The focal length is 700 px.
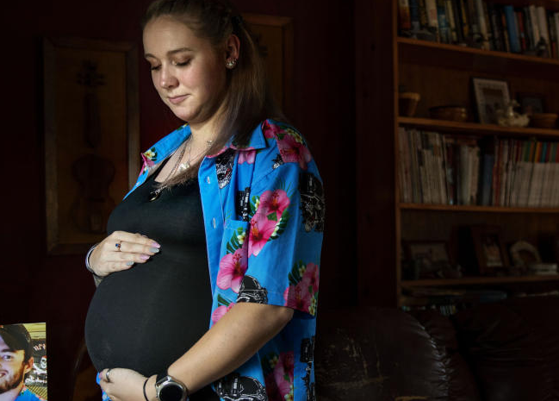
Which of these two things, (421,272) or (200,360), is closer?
(200,360)

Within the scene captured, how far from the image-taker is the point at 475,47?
3024 millimetres

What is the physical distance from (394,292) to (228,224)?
1.75 metres

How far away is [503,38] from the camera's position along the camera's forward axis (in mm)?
3152

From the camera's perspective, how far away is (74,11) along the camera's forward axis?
253cm

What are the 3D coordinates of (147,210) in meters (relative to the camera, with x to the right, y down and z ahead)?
(-0.24, 0.02, 1.26)

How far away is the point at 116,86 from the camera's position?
102 inches

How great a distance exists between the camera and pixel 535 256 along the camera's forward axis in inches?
134

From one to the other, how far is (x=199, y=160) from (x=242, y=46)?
0.23 m

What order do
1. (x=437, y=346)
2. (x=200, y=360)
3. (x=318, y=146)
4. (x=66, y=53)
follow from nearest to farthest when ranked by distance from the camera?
(x=200, y=360) → (x=437, y=346) → (x=66, y=53) → (x=318, y=146)

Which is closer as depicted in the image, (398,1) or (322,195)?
(322,195)

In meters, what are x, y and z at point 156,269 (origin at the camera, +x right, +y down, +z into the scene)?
(-0.22, 0.12, 1.22)

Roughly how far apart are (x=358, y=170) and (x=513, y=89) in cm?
103

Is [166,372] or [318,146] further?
[318,146]

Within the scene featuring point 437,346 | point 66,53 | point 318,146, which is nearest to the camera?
point 437,346

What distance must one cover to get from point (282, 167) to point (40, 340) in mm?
765

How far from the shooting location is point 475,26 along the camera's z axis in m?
3.06

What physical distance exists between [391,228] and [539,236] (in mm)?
1131

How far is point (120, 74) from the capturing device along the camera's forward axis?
2587 millimetres

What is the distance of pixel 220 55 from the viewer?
1.27 meters

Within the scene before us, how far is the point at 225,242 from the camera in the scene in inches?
44.4

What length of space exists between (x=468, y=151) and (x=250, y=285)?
7.18ft

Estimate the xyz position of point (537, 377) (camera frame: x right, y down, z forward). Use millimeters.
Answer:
(637, 437, 1707)
